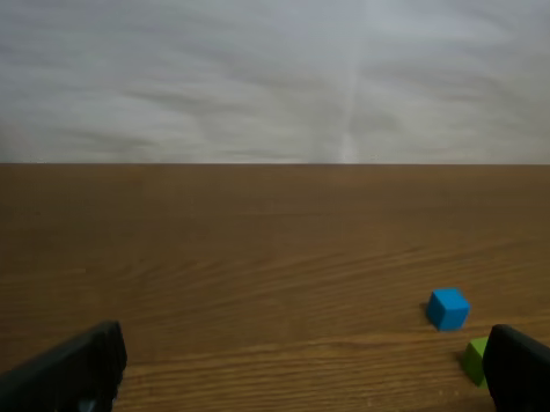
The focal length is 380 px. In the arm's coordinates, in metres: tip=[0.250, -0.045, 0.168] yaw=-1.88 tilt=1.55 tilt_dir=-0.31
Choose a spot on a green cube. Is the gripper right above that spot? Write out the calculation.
Green cube: pixel (468, 366)
Spot straight below the gripper: below the image
Gap right in the image: about 0.147 m
Gap up in the image: about 0.153 m
Image right, in the arm's axes = (cos(yaw), sin(yaw)) = (cos(-1.88), sin(-1.88)) = (-0.304, -0.953)
Image up, in the arm's axes = (-sin(yaw), cos(yaw)) = (0.953, -0.304)
Move = gap right * image right + gap up * image up = 0.147 * (-0.304, -0.953) + 0.153 * (0.953, -0.304) = (0.101, -0.187) m
Goal = tip + move = (0.250, -0.045) + (0.101, -0.187) = (0.351, -0.232) m
Distance to move = sqrt(0.101^2 + (-0.187)^2) = 0.213 m
Lined up (within 0.02 m)? 0.213 >= 0.02, so no
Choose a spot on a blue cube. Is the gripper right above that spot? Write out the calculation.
Blue cube: pixel (448, 308)
Spot straight below the gripper: below the image
Gap right in the image: about 0.139 m
Gap up in the image: about 0.200 m
Image right, in the arm's axes = (cos(yaw), sin(yaw)) = (cos(-1.88), sin(-1.88)) = (-0.304, -0.953)
Image up, in the arm's axes = (-sin(yaw), cos(yaw)) = (0.953, -0.304)
Move = gap right * image right + gap up * image up = 0.139 * (-0.304, -0.953) + 0.200 * (0.953, -0.304) = (0.148, -0.193) m
Goal = tip + move = (0.250, -0.045) + (0.148, -0.193) = (0.398, -0.238) m
Distance to move = sqrt(0.148^2 + (-0.193)^2) = 0.243 m
Lined up (within 0.02 m)? 0.243 >= 0.02, so no
